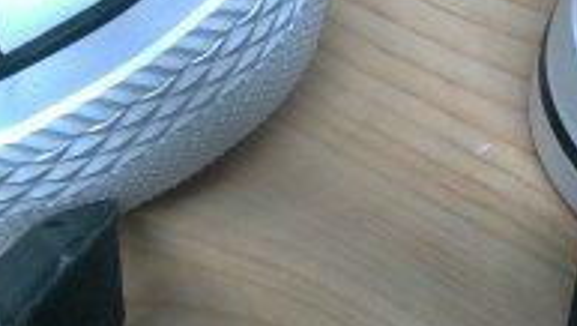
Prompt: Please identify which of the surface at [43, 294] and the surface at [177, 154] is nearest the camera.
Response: Of the surface at [43, 294] and the surface at [177, 154], nearest the camera position is the surface at [43, 294].

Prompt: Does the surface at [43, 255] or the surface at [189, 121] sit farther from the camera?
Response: For the surface at [43, 255] versus the surface at [189, 121], the deeper object is the surface at [189, 121].

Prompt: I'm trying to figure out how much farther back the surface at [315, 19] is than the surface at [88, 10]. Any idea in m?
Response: How much farther the surface at [315, 19] is than the surface at [88, 10] from the camera: 0.025 m.

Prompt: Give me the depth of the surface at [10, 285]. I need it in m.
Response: Relative to the camera, the surface at [10, 285] sits at a depth of 0.066 m.

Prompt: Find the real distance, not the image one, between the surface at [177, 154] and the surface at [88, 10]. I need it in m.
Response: The segment joining the surface at [177, 154] and the surface at [88, 10] has a length of 0.025 m.

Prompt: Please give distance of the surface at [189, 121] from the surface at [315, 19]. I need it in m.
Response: A straight line from the surface at [189, 121] to the surface at [315, 19] would be 0.030 m long.

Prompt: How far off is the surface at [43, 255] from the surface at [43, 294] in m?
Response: The surface at [43, 255] lies at a distance from the surface at [43, 294] of about 0.009 m.

